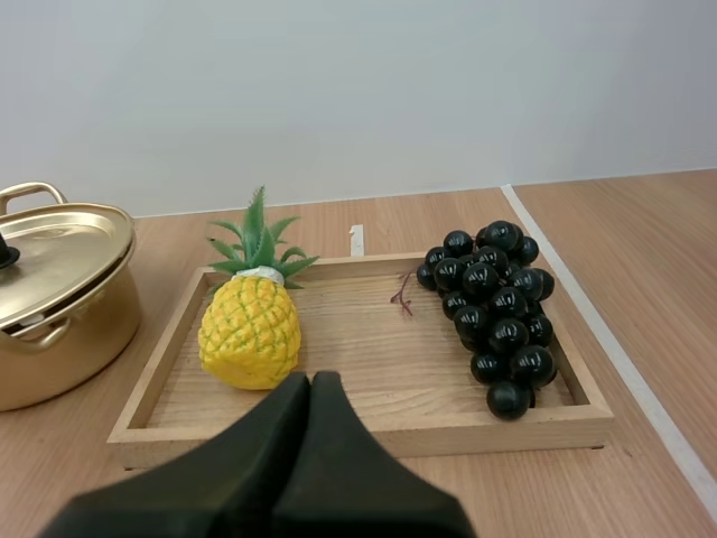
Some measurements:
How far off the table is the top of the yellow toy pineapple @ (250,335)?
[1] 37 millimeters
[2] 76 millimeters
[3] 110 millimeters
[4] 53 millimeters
[2]

